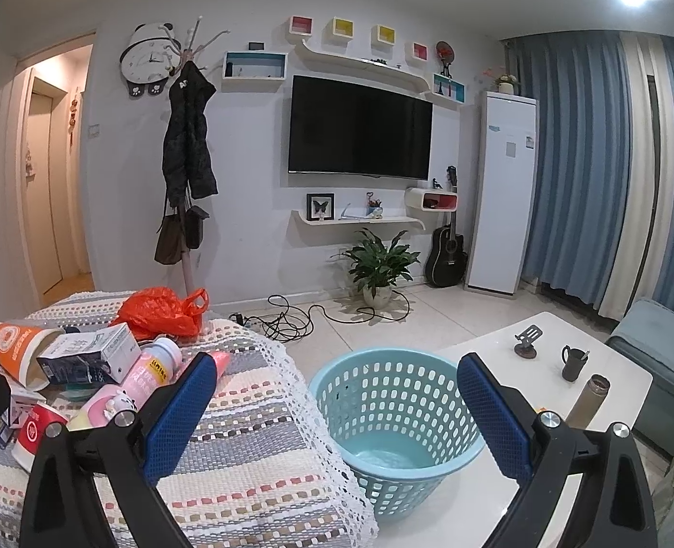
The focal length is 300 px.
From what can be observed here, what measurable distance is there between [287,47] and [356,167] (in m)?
0.95

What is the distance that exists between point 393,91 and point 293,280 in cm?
155.0

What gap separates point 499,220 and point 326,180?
4.655 feet

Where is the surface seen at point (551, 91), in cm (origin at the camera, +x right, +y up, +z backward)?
(190.1, 163.2, -172.6)

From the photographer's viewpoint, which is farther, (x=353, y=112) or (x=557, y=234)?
(x=557, y=234)

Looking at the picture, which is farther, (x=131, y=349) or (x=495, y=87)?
(x=495, y=87)

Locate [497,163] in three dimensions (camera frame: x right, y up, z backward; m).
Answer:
(1.273, 0.885, -1.988)

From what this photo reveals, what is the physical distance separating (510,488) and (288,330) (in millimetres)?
1462

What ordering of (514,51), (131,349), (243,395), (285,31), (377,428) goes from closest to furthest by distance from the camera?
1. (131,349)
2. (243,395)
3. (377,428)
4. (285,31)
5. (514,51)

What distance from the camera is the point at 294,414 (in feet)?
0.87

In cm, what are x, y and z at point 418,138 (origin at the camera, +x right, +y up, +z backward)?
(59.5, 99.7, -196.2)

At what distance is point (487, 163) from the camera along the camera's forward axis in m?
2.03

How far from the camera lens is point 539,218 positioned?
2.12m

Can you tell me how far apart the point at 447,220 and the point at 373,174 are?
0.87 meters

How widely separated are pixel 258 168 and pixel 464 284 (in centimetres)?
196.4

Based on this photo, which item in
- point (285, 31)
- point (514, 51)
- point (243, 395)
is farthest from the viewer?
point (514, 51)

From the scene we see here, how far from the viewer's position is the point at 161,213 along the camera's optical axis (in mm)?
1505

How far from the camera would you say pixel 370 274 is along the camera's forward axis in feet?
6.18

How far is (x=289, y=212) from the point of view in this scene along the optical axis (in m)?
1.85

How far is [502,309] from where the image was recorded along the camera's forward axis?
2051mm

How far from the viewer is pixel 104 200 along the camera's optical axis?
1324 mm

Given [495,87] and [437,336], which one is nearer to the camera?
[437,336]

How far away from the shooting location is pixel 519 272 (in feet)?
7.09
